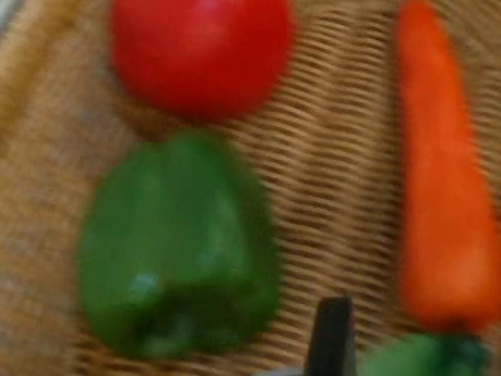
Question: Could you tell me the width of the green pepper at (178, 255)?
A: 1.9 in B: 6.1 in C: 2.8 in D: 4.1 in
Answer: C: 2.8 in

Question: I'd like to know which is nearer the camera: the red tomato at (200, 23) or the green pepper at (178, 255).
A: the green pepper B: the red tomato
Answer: A: the green pepper

